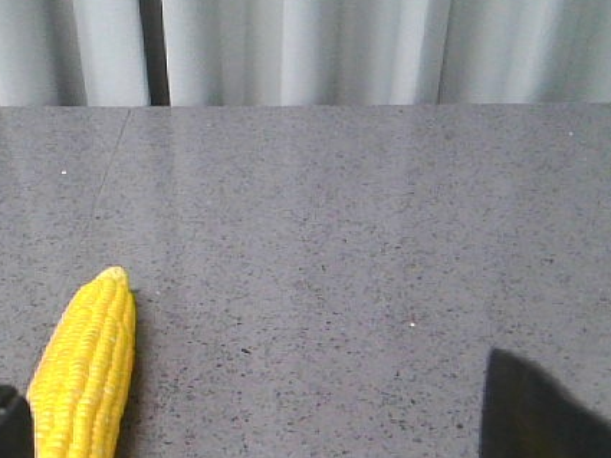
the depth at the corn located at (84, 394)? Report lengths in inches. 12.8 in
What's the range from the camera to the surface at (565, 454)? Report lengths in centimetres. 9.3 cm
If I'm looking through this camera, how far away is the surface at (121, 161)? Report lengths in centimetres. 61.6 cm
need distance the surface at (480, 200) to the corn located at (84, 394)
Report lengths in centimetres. 36.4 cm
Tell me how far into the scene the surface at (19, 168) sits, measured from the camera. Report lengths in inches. 23.5 in
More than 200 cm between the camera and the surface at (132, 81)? no
